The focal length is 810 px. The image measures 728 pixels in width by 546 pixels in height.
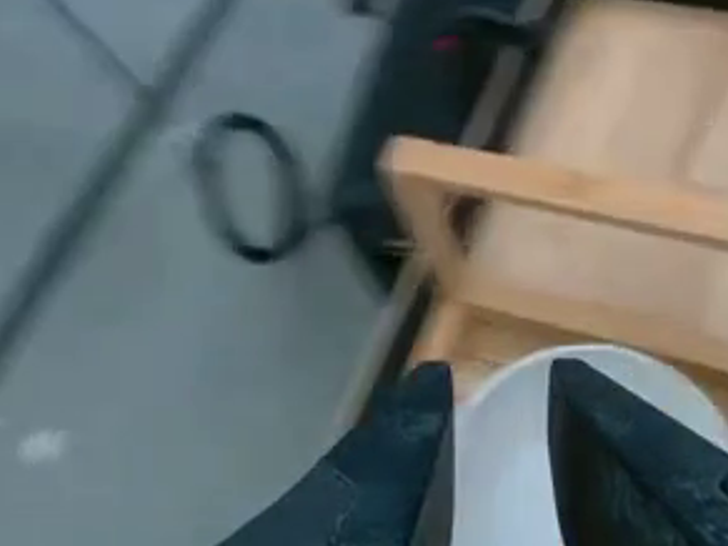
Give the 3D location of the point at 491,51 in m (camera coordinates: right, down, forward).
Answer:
(0.098, -0.169, 0.608)

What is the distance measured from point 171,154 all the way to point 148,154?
57mm

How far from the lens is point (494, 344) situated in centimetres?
50.1

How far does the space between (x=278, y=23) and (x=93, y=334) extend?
840 mm

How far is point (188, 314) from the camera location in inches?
63.19

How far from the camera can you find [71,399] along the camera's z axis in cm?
158.8

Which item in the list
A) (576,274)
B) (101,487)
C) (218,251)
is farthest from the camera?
(218,251)

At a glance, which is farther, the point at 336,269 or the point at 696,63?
the point at 336,269

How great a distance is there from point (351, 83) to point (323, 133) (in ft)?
0.46

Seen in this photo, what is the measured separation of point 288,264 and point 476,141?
1040 mm

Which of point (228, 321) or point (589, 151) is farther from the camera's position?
point (228, 321)

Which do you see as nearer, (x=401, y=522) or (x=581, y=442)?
(x=401, y=522)

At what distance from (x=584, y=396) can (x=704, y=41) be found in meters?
0.56

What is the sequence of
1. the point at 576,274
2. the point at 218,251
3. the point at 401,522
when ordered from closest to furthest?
1. the point at 401,522
2. the point at 576,274
3. the point at 218,251

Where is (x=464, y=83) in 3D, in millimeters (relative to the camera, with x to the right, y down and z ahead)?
(78, -145, 617)

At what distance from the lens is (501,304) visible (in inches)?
19.63

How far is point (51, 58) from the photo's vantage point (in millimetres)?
2108

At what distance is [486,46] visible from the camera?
23.89 inches

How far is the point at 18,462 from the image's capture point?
1.56 metres

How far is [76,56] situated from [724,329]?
195.2 cm

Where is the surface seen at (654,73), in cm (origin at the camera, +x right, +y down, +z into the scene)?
(21.2, -14.5, 57.2)

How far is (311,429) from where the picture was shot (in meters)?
1.41

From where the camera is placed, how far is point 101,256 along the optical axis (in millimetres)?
1742
